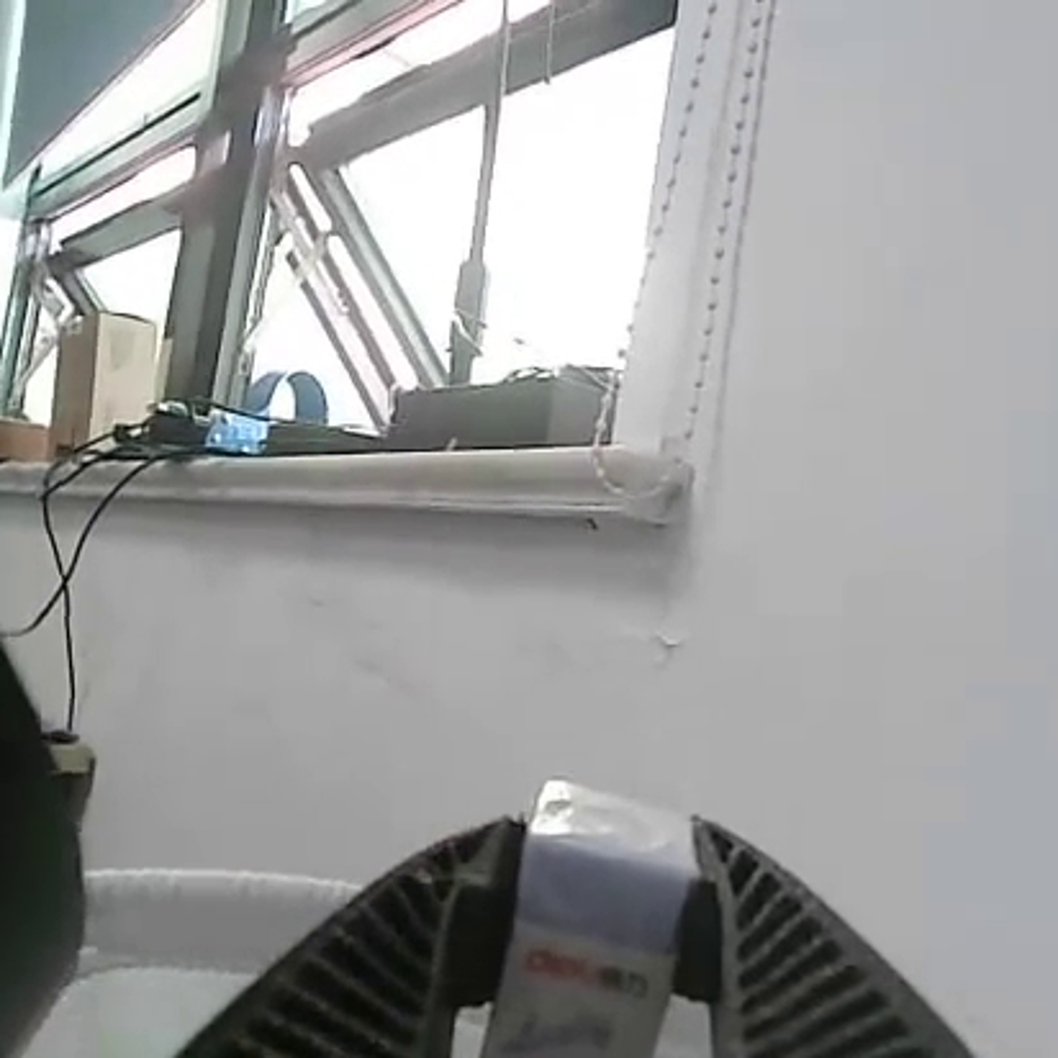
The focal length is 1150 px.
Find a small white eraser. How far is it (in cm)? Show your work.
Pixel: (579, 1031)
Edge pixels: (494, 1004), (657, 1040)
Apparent size = √((657 - 494)² + (1040 - 1004)²) = 167 px
Physical size ≈ 1.7 cm
Distance from the camera = focal length × physical size / apparent size = 1150 × 1.7 / 167 = 11.7 cm
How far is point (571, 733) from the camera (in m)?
0.577
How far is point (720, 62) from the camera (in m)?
0.550
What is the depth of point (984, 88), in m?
0.440
